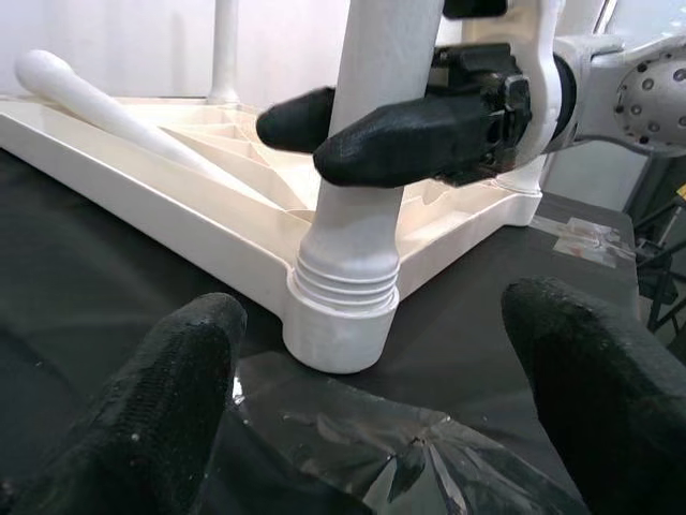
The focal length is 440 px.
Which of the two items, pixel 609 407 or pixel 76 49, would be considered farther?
pixel 76 49

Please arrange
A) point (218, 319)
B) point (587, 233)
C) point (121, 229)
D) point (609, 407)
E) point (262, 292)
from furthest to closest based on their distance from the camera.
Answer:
point (587, 233) > point (121, 229) > point (262, 292) > point (218, 319) > point (609, 407)

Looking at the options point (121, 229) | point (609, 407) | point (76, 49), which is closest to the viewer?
point (609, 407)

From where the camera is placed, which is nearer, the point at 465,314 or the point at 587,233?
the point at 465,314

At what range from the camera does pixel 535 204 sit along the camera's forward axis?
47.0 cm

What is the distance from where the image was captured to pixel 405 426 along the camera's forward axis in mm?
199

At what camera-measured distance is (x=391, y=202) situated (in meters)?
0.185

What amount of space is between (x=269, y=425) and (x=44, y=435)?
85 millimetres

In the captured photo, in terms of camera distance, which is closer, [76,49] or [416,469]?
[416,469]

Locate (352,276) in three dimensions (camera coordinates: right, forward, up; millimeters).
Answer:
(2, 197, -9)

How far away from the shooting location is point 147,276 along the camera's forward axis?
26.9 cm

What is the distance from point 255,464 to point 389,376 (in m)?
0.084

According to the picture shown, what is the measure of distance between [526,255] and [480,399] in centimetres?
23.7

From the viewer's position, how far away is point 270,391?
0.204m

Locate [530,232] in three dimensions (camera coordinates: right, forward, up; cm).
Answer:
(20.1, 48.3, 2.8)

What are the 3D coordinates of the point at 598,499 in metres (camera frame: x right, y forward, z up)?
(0.040, 0.069, -0.038)

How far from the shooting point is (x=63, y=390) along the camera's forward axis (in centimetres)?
18.5

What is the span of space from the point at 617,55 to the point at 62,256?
1.087 feet

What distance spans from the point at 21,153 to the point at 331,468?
1.300 feet

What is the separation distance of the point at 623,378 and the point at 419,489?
13.0 cm

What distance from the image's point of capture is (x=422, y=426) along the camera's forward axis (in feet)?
0.658

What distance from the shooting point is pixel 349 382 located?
8.58 inches

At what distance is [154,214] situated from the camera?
28.0 centimetres
